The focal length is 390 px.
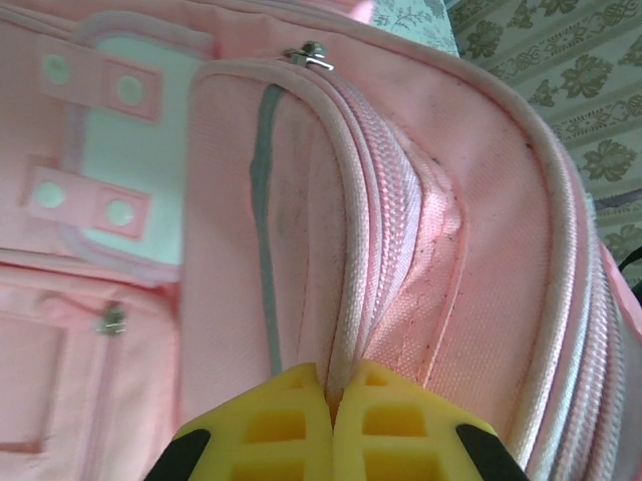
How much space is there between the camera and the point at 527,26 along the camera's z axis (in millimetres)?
669

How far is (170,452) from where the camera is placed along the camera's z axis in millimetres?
59

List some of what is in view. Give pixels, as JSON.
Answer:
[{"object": "student bag", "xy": [450, 241]}]

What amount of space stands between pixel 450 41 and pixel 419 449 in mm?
771

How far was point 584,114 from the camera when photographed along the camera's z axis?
63.3cm

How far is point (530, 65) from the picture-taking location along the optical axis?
67.9 cm

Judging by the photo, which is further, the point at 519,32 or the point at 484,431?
the point at 519,32

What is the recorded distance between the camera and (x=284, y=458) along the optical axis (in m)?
0.059

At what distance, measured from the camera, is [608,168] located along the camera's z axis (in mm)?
624

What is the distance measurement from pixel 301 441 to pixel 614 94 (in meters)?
0.748

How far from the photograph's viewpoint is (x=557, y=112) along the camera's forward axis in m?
0.663

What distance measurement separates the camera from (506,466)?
0.177 feet

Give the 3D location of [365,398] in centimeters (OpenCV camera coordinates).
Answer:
(0.8, 3.0, 7.4)

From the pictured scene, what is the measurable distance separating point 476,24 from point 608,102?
0.280 m

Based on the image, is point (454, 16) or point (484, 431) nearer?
point (484, 431)

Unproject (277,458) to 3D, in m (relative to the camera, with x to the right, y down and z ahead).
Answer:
(-0.007, 0.033, 0.059)

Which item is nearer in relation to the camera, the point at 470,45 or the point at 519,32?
the point at 519,32
